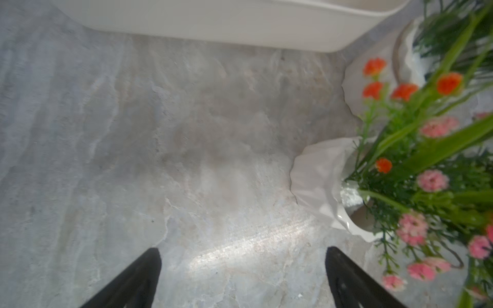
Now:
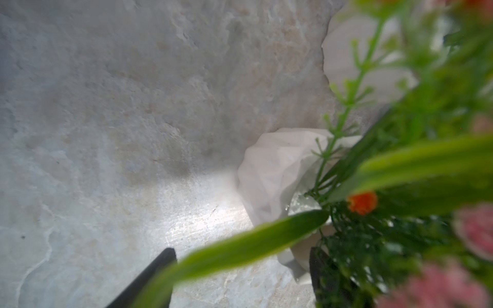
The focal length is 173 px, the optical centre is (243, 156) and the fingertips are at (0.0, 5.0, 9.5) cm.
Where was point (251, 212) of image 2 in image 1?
[310, 195]
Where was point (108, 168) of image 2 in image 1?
[206, 173]
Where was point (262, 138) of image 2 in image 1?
[306, 148]
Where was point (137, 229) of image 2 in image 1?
[222, 217]
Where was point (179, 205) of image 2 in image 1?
[250, 200]
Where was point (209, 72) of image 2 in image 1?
[268, 108]
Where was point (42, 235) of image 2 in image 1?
[163, 220]
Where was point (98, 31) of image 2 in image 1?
[206, 90]
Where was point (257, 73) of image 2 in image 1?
[299, 106]
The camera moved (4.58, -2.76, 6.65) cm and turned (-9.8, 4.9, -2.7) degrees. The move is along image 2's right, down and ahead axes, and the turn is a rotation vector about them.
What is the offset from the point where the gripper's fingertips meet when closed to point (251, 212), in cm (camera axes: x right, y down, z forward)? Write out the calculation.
Match in image 1: (310, 195)
Lens distortion: small
With the camera's turn undone = (310, 195) rotated by (9.8, -4.9, 2.7) degrees = (291, 167)
Shift in y = 167 − 212 = -45 px
Pixels from centre = 167 − 156 = 11 px
Depth = (focal length × move down − pixels from centre × move ahead) / shift = (173 × (-2.76) − 11 × 6.65) / (-45) = (-477.48 − 73.15) / (-45) = -550.63 / (-45) = 12.2 cm
Right of the camera ≈ 0.6 cm
Down from the camera ≈ 3.7 cm
Offset = (right, down, depth) − fingertips = (0.6, 3.7, 12.2) − (0.0, 5.0, 9.5) = (0.6, -1.3, 2.7) cm
Between the fingers? no
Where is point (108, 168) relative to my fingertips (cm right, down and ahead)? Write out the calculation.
Match in image 1: (206, 173)
Lens distortion: small
With the camera's turn undone = (206, 173) rotated by (9.8, -4.9, 2.7) degrees = (190, 141)
Shift in x = 190 − 108 = 82 px
Pixels from centre = 190 − 243 = -53 px
Depth = (focal length × move right − pixels from centre × move ahead) / shift = (173 × 4.58 − (-53) × 6.65) / 82 = (792.34 − (-352.45)) / 82 = 1144.79 / 82 = 14.0 cm
Right of the camera = (x − centre x) × depth / focal length = (108 − 243) × 14.0 / 173 = -10.9 cm
Down from the camera = (y − centre y) × depth / focal length = (168 − 156) × 14.0 / 173 = 1.0 cm
Offset = (right, down, depth) − fingertips = (-10.9, 1.0, 14.0) − (0.0, 5.0, 9.5) = (-10.9, -4.0, 4.5) cm
Between the fingers? no
